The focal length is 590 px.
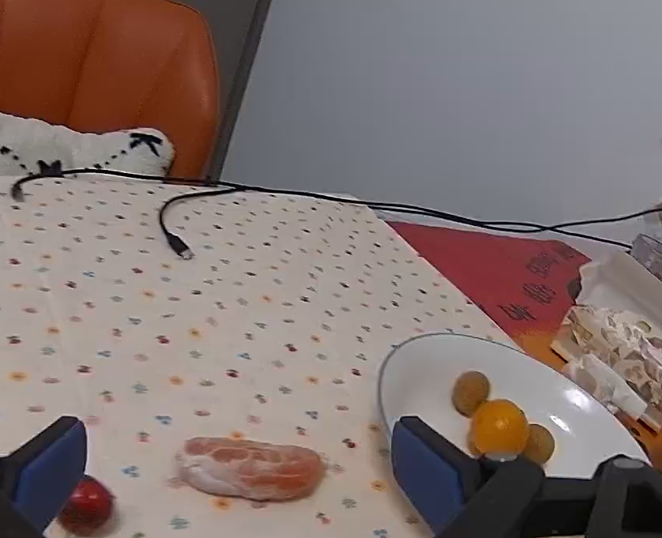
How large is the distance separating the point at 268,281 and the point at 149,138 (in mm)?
467

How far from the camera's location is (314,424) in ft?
1.083

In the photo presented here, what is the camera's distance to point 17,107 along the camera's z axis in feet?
2.666

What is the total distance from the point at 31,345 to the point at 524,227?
3.143ft

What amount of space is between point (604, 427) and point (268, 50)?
1649 mm

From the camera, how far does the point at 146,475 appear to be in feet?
0.824

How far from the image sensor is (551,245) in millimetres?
917

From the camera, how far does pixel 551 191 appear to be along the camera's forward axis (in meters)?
1.032

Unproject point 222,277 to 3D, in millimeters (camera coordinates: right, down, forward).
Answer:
(-82, 6, 441)

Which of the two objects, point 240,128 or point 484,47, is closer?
point 484,47

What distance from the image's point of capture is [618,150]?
3.018 feet

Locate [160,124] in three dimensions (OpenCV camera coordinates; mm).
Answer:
(-254, -222, 850)

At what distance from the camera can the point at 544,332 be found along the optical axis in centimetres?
58.4

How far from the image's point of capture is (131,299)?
0.372m

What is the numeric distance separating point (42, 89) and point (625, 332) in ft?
2.857

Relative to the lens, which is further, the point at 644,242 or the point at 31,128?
the point at 31,128

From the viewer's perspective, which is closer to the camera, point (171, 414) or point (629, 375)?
point (171, 414)

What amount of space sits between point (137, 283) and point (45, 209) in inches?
4.93

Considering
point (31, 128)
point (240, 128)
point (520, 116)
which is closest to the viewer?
point (31, 128)

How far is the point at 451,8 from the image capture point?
120.1 centimetres

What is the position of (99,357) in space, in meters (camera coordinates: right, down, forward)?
(-0.129, 0.050, 0.309)

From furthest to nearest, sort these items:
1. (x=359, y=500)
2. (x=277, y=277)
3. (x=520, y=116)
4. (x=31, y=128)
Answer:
1. (x=520, y=116)
2. (x=31, y=128)
3. (x=277, y=277)
4. (x=359, y=500)

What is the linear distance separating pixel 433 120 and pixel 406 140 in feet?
0.298
